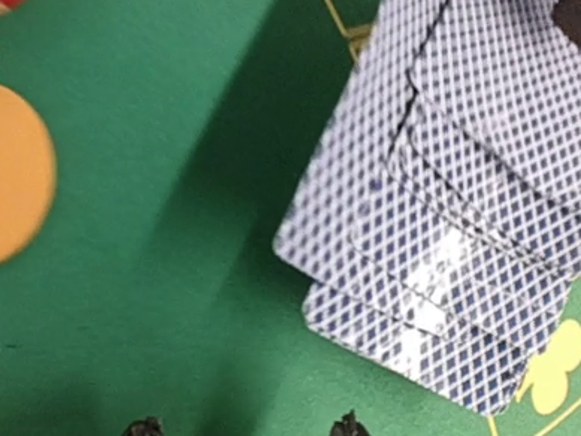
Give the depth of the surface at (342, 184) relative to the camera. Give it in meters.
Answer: 0.099 m from the camera.
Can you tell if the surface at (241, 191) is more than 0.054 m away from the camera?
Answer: Yes
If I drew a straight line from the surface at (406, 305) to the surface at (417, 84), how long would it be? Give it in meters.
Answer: About 0.048 m, straight-line.
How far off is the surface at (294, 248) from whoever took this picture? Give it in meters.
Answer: I'd estimate 0.096 m.
